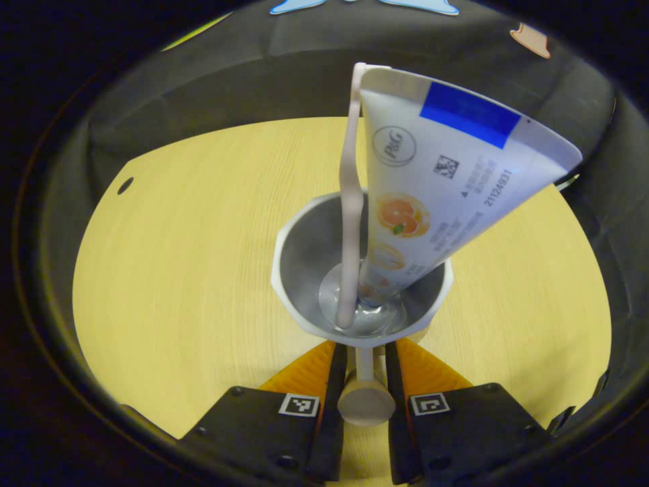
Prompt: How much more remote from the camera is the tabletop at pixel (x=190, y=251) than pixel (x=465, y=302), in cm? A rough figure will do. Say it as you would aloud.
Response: six centimetres

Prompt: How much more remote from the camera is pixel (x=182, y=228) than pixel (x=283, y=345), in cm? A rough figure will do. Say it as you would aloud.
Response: nine centimetres

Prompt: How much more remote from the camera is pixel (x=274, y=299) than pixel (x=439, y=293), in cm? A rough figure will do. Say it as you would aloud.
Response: thirteen centimetres

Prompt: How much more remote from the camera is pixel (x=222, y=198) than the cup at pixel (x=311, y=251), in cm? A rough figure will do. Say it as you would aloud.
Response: seventeen centimetres

